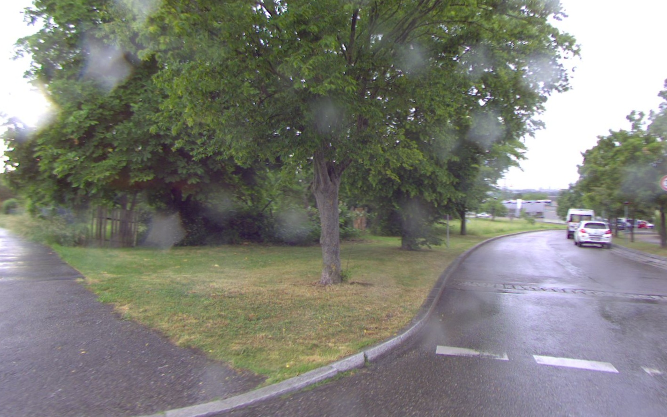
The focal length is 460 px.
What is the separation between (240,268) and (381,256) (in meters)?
4.38

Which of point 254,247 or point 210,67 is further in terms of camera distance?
point 254,247

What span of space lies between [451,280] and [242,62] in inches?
242

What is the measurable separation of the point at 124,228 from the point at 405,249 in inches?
354

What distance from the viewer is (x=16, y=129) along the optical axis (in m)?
13.3

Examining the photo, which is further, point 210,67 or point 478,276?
point 478,276

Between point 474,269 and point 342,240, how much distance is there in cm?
732

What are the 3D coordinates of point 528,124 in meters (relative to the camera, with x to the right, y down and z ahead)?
(6.36, -2.65, 14.87)

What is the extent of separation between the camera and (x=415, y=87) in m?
6.20

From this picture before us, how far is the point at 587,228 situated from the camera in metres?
25.9

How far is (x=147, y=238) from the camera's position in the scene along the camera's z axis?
14.2 m

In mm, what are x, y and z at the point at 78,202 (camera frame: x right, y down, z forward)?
(-7977, -188, 14615)

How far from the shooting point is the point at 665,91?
20.1 metres

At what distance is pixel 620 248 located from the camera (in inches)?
867

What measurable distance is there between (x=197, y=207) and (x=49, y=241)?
508 centimetres

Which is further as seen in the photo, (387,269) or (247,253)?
(247,253)

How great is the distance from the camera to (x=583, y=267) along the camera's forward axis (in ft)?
39.9

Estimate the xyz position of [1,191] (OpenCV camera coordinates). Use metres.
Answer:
(-40.57, -2.00, 57.20)

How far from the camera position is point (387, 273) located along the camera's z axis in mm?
8998

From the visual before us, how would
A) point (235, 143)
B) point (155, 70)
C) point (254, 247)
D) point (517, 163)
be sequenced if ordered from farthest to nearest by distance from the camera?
1. point (517, 163)
2. point (254, 247)
3. point (155, 70)
4. point (235, 143)

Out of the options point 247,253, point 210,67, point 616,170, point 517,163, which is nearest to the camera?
point 210,67

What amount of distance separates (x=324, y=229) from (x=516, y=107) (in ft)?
26.2

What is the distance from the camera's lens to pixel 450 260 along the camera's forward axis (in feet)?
39.0
